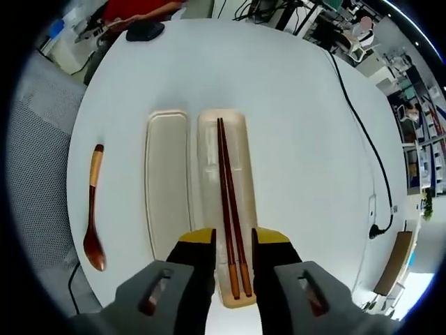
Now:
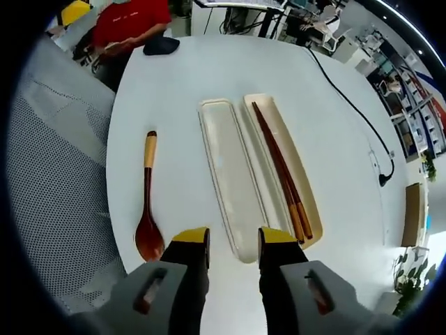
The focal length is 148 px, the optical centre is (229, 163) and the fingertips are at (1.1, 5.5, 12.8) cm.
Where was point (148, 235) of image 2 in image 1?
[91, 248]
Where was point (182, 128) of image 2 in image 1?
[126, 145]
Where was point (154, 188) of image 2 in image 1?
[97, 207]
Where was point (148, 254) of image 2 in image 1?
[93, 262]
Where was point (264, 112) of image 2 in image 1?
[230, 135]
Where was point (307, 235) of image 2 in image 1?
[246, 293]
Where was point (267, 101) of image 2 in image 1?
[237, 121]
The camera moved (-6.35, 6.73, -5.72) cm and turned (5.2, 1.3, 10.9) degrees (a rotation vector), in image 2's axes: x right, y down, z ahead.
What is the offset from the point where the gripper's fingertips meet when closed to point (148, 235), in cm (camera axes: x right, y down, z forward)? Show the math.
Same point in image 1: (91, 248)
Lens distortion: too large to triangulate
Estimated depth ≈ 14.4 cm
Right of the camera ≈ -9.9 cm
Down from the camera ≈ 8.8 cm
From the fingertips = (right, down, depth) - fingertips = (-9.9, 8.8, 14.4) - (1.1, 5.5, 12.8) = (-11.0, 3.3, 1.6) cm
Between the fingers? no
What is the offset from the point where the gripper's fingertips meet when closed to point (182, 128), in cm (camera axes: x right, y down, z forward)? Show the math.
Same point in image 1: (126, 145)
Lens distortion: too large to triangulate
Estimated depth ≈ 20.6 cm
Right of the camera ≈ -7.0 cm
Down from the camera ≈ -5.1 cm
From the fingertips = (right, down, depth) - fingertips = (-7.0, -5.1, 20.6) - (1.1, 5.5, 12.8) = (-8.1, -10.6, 7.8) cm
Between the fingers? no
